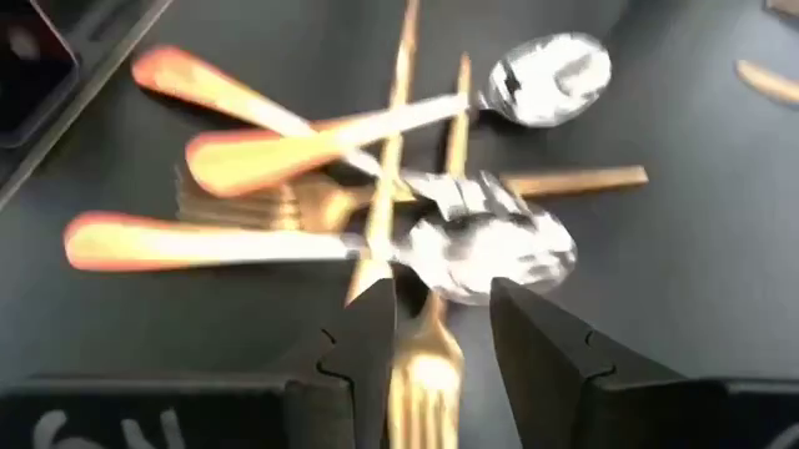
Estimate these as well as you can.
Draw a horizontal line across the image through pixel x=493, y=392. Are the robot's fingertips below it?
No.

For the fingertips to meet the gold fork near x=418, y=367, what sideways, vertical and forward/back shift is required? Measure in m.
0.005 m left, 0.045 m down and 0.026 m forward.

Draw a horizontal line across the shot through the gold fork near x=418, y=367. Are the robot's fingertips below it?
No.

